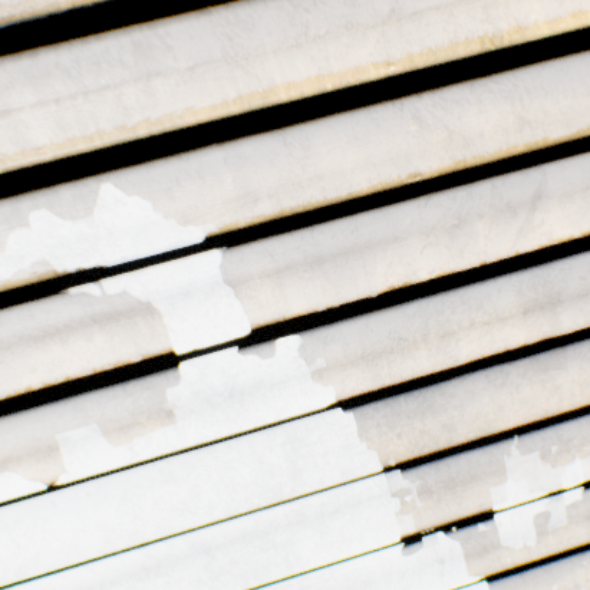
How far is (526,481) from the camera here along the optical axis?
1220 millimetres

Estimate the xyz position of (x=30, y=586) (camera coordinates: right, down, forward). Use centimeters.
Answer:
(-65, 73, 128)

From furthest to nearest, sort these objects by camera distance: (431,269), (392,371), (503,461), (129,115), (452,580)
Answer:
(452,580), (503,461), (392,371), (431,269), (129,115)

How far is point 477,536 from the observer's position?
1.27m

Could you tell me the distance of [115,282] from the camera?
1.05 m

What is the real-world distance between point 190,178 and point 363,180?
0.36m

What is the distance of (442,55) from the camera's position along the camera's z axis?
901 millimetres

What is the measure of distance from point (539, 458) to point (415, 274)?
2.15ft

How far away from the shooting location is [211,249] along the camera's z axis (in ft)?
3.36

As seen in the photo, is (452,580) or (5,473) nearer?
(5,473)

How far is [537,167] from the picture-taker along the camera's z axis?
97 centimetres

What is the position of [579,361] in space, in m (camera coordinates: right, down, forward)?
(0.74, 0.17, 1.11)

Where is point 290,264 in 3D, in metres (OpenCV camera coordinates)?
(0.00, -0.07, 1.03)

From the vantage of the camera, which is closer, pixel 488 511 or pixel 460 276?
pixel 460 276

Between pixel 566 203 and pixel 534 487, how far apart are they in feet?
2.61

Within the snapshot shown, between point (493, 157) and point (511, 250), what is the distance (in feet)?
0.73

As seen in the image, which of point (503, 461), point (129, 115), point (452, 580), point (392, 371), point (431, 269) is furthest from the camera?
point (452, 580)

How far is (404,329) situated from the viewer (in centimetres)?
108

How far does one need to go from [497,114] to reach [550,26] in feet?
0.66

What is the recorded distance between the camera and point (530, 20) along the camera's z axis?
0.88 metres

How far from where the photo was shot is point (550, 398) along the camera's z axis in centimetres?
114

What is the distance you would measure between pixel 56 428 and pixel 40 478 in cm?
14

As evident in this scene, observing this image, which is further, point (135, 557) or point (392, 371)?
point (135, 557)
